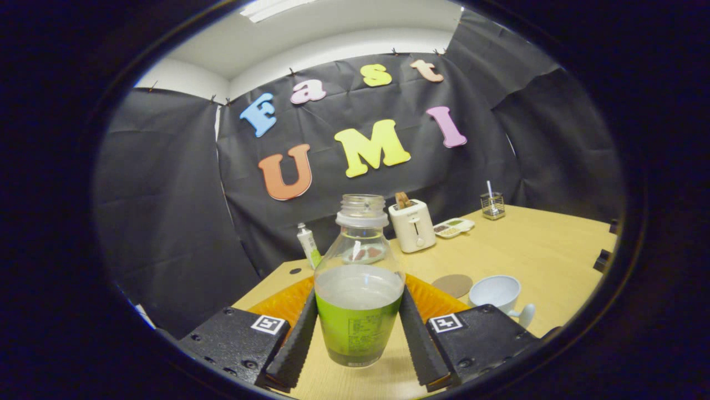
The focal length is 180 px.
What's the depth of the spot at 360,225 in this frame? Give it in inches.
4.3 inches
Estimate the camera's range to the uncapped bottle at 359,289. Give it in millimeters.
96 millimeters
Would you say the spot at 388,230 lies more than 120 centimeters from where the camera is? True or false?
false
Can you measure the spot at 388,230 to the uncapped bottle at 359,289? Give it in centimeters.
74.8 centimeters
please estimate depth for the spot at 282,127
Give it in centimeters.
85.8 centimeters
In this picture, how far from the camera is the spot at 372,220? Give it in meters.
0.110 meters
